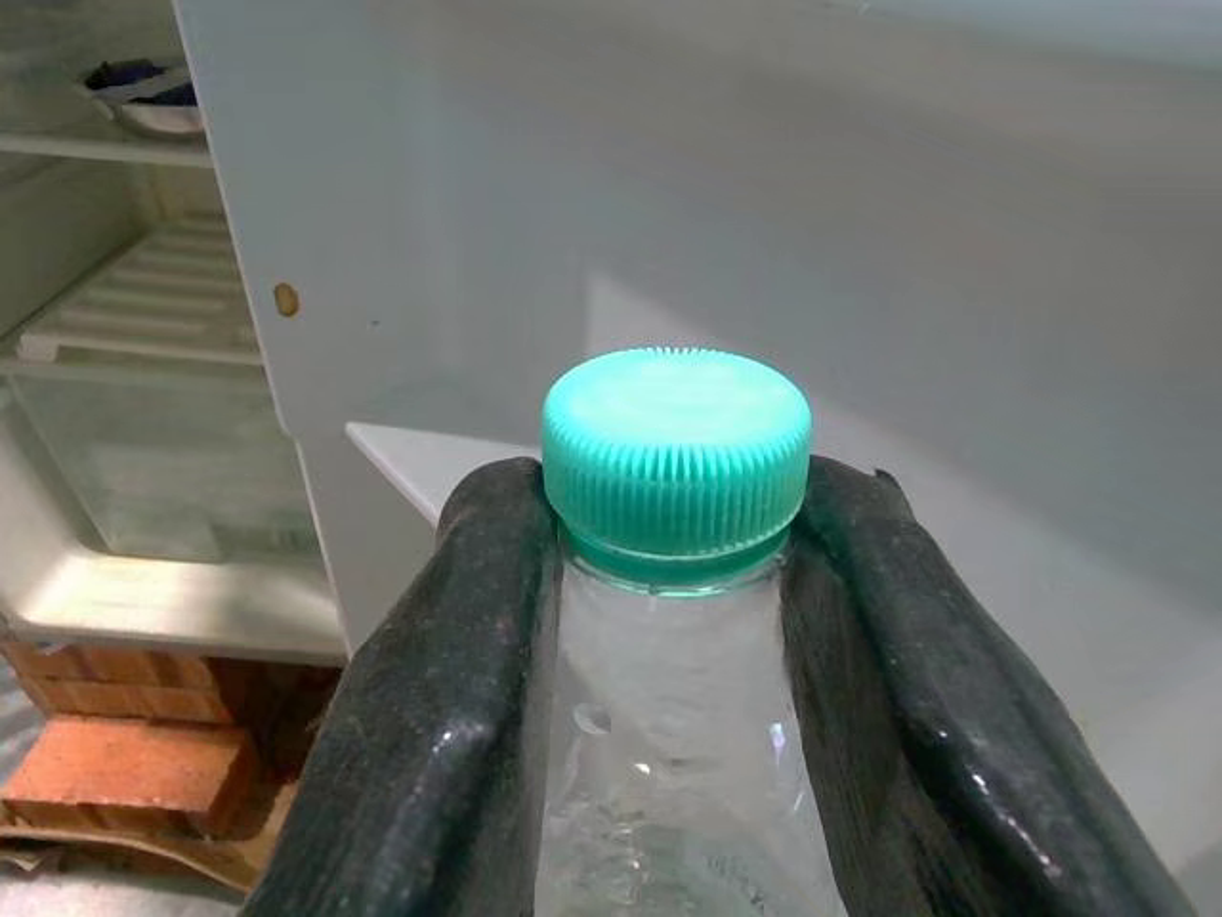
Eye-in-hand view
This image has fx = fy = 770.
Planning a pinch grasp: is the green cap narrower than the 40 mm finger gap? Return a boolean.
true

